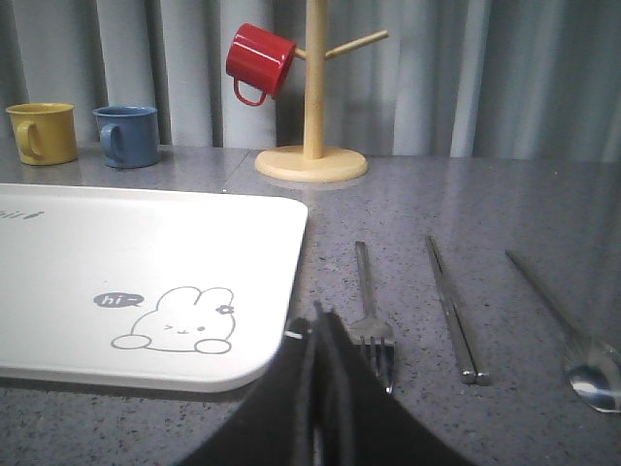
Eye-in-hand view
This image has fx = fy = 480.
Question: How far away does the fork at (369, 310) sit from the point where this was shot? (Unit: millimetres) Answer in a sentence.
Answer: From the lens, the fork at (369, 310) is about 310 mm away.

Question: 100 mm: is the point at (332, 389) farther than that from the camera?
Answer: no

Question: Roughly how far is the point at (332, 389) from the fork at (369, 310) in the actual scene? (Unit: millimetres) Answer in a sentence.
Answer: The actual distance between the point at (332, 389) and the fork at (369, 310) is close to 233 mm.

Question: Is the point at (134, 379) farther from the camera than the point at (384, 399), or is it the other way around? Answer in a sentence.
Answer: Measured from the camera, the farther of the point at (134, 379) and the point at (384, 399) is the point at (134, 379).

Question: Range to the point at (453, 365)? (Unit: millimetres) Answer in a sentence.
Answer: The depth of the point at (453, 365) is 264 mm.

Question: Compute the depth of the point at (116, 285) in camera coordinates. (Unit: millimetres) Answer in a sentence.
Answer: Seen from the camera, the point at (116, 285) lies at a depth of 330 mm.

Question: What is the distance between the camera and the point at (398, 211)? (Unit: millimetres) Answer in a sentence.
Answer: The camera sees the point at (398, 211) at a depth of 487 mm.

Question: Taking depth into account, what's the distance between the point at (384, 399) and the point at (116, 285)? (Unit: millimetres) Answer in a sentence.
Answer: The straight-line distance between the point at (384, 399) and the point at (116, 285) is 290 mm.

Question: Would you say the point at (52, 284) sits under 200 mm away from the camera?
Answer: no

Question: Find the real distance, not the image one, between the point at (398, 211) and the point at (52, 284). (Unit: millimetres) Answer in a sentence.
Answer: The direct distance between the point at (398, 211) and the point at (52, 284) works out to 314 mm.

